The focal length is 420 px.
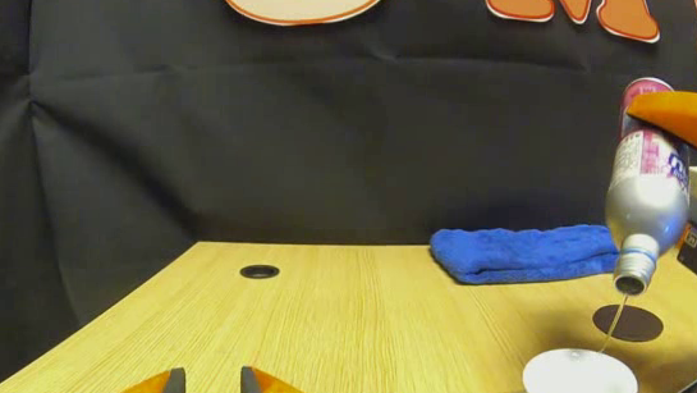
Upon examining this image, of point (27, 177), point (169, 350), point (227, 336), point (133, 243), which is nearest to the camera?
point (169, 350)

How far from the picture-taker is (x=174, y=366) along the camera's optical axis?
0.993 feet

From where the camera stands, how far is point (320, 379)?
1.024 ft

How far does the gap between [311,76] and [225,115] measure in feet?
0.513

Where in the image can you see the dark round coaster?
[628, 323]

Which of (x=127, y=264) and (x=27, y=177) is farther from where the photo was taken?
(x=127, y=264)

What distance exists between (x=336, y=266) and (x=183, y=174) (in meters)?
0.308

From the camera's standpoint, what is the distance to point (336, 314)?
45.2 centimetres

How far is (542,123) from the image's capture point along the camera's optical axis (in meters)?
0.613

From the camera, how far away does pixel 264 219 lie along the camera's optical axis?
69.1 cm

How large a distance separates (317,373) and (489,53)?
554 millimetres

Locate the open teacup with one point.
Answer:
(577, 392)

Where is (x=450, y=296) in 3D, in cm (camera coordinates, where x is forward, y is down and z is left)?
(50.3, 13.8, -13.8)

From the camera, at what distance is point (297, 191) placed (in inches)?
26.09

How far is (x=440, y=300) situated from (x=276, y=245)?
333 mm

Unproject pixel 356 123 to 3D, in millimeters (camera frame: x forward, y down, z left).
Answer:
(628, -126, -16)

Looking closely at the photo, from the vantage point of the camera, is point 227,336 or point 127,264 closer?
point 227,336

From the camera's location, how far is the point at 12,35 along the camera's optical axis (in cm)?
45.4

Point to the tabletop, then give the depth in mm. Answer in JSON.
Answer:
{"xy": [356, 338], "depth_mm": 392}

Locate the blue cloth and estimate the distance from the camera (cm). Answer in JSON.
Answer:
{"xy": [522, 252], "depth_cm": 56.4}

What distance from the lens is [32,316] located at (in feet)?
1.722
